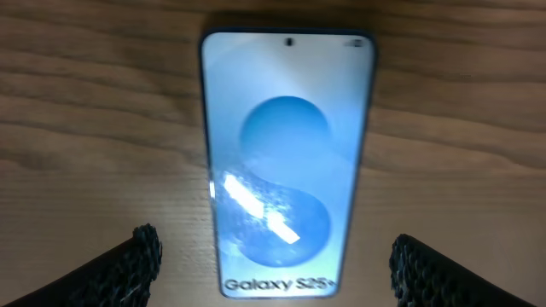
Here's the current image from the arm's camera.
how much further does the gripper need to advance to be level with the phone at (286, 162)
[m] ~0.050 meters.
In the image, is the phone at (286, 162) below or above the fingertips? Above.
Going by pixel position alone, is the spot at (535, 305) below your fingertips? Yes.
